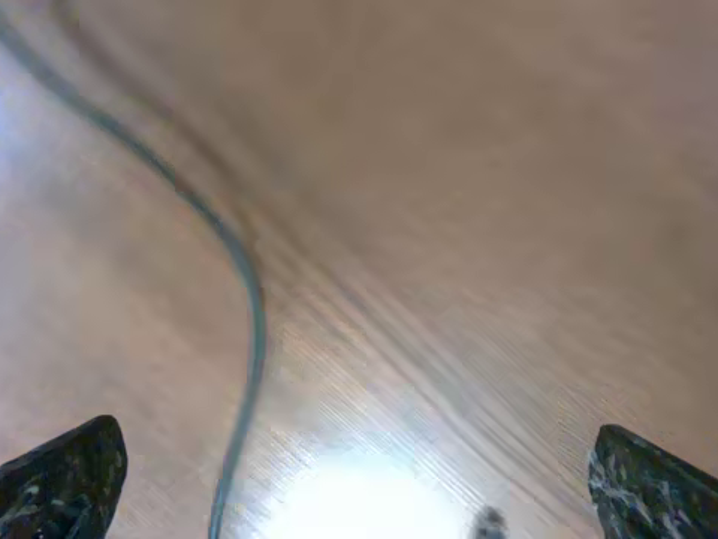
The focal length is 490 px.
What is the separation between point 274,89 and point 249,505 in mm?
233

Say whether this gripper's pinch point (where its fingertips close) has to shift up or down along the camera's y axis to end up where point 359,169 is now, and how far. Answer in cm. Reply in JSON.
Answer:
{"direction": "up", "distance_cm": 8.7}

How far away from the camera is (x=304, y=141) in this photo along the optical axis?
0.844 ft

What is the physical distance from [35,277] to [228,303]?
0.355 ft

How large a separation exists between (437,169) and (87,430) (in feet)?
0.690

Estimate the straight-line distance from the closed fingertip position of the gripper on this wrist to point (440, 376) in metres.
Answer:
0.182

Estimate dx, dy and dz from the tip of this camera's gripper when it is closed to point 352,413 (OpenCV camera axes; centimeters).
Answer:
(-0.4, 4.6, 17.8)

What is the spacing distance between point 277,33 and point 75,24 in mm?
106

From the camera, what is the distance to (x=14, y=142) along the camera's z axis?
26.0 cm

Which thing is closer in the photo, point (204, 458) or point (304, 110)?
point (304, 110)

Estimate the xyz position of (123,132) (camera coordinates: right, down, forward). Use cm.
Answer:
(-12.6, -7.3, 25.8)

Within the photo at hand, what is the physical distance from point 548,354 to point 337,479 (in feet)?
0.454

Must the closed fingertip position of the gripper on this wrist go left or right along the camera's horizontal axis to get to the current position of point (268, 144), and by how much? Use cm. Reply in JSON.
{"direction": "left", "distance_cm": 4.8}

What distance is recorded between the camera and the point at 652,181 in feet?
0.842

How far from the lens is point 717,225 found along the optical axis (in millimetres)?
258

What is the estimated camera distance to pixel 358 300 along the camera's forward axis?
266 mm

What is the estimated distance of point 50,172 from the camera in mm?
261

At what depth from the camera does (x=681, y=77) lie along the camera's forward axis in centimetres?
25.1

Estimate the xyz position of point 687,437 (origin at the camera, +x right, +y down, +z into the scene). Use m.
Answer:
(0.186, 0.095, 0.271)

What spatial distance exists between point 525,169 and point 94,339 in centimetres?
25.4

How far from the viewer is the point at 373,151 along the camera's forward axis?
0.257 metres

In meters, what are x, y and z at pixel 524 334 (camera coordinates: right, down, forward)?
(0.091, 0.036, 0.266)

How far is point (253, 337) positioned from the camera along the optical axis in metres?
0.269

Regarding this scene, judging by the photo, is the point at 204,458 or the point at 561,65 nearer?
the point at 561,65
